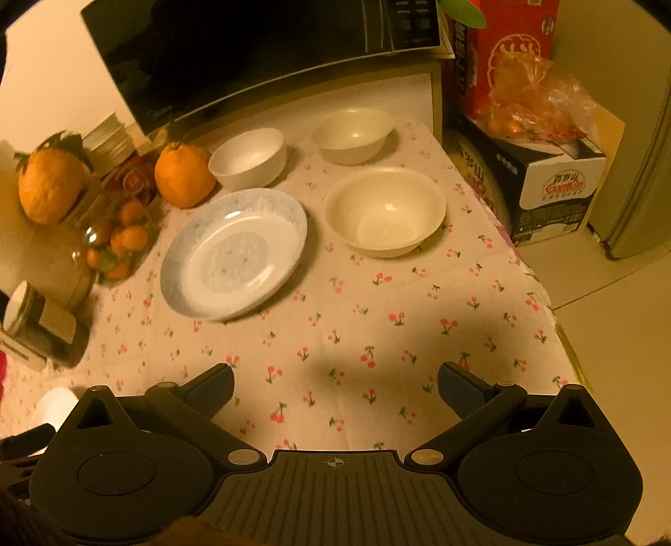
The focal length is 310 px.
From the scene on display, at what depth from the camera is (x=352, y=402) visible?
8.88 inches

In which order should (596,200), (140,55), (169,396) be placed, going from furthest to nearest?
1. (596,200)
2. (140,55)
3. (169,396)

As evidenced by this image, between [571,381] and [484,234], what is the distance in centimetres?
16.2

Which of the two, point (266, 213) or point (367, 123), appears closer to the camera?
point (266, 213)

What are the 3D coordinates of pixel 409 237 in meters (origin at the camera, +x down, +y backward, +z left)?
(-0.052, -0.300, -0.071)

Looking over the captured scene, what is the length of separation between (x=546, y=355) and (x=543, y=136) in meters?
0.470

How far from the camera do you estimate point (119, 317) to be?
0.321 metres

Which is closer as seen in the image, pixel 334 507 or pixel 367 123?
pixel 334 507

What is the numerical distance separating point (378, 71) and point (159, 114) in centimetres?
32.0

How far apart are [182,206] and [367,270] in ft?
0.941

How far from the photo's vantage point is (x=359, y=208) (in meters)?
0.316

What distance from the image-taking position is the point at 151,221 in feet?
1.243

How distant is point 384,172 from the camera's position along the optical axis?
0.304 metres

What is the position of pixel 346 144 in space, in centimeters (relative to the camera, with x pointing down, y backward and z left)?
(-20.2, -40.5, -1.3)

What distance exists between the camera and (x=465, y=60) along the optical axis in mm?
463

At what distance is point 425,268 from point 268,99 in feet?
1.110

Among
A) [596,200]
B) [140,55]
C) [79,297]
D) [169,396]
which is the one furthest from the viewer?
[596,200]

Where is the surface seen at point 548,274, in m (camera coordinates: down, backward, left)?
(-0.033, -0.567, -0.459)

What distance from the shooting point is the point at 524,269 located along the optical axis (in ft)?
0.825

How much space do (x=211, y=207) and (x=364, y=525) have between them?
37.7cm

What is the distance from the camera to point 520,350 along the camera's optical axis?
0.215m

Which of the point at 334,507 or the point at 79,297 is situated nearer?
the point at 334,507

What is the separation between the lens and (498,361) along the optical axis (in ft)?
0.709
